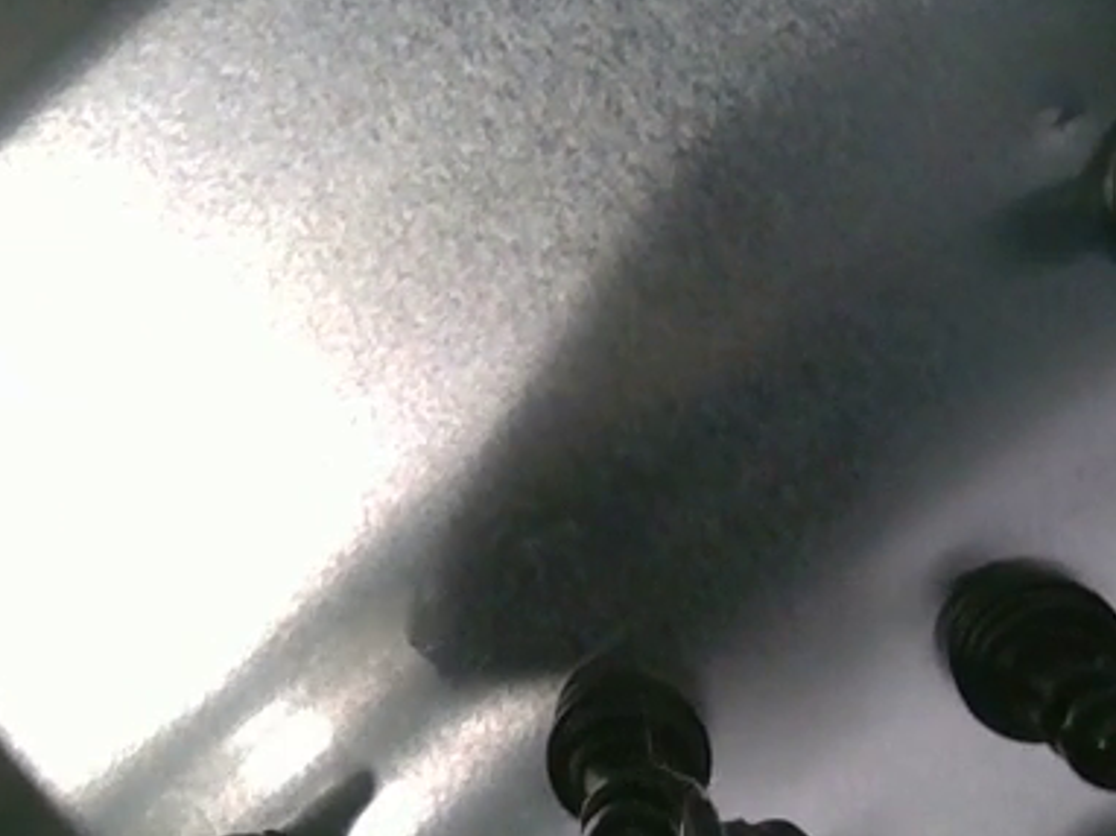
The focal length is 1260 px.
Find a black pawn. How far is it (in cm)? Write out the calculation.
Position in the image: (1029, 627)
Edge pixels: (1023, 741), (1100, 600)
Size in pixels = √((1100 − 1023)² + (741 − 600)²) = 161 px
True size ≈ 1.5 cm
Depth = focal length × true size / size in pixels = 1260 × 1.5 / 161 = 11.7 cm
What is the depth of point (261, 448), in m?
0.124
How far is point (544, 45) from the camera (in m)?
0.115
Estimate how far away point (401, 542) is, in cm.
12.5
